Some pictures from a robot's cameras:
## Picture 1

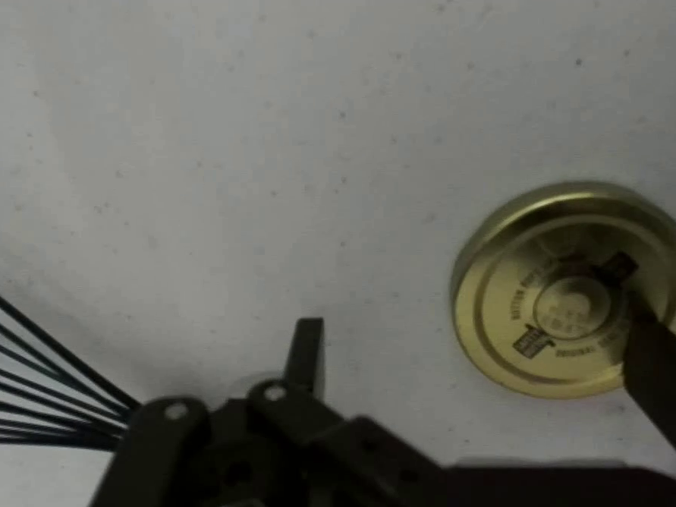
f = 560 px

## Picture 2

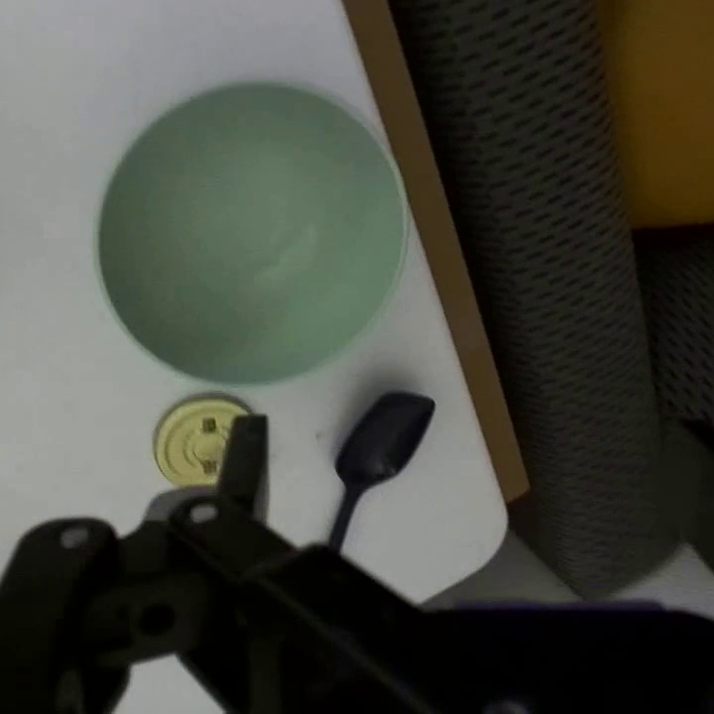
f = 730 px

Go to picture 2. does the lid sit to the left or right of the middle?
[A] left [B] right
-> A
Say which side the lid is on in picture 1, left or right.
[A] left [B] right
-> B
